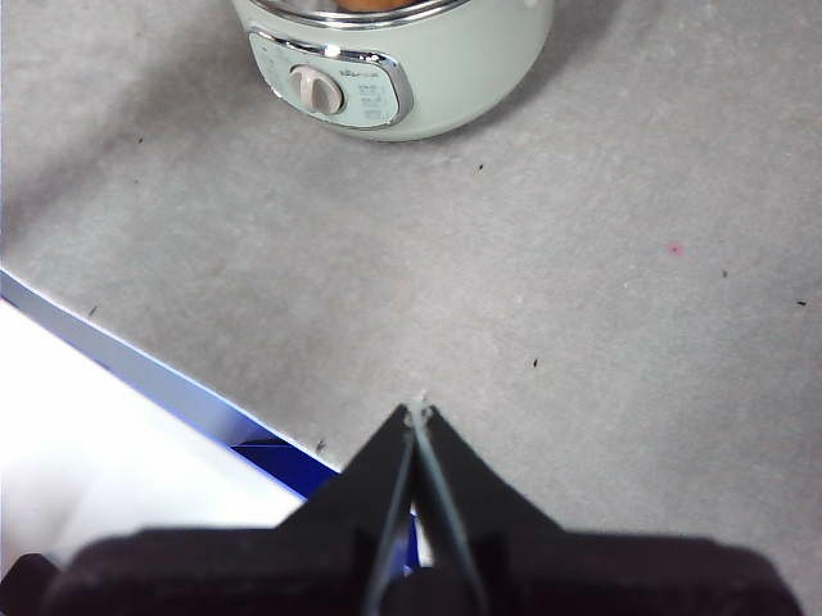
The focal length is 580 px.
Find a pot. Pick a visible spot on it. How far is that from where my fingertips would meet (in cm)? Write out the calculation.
Where the fingertips would meet: pixel (425, 445), depth ≈ 12.3 cm
Pot: pixel (450, 77), depth ≈ 40.0 cm
Ahead = object depth - fingertip depth = 40.0 - 12.3 = 27.7 cm
Right of the fingertips ≈ 1.9 cm
Down from the fingertips ≈ -18.7 cm
Distance = √(ahead² + right² + down²) = √(27.7² + 1.9² + (-18.7)²) = 33.5 cm
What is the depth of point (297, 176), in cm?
48.4
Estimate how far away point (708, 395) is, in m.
0.39
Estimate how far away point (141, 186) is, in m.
0.50
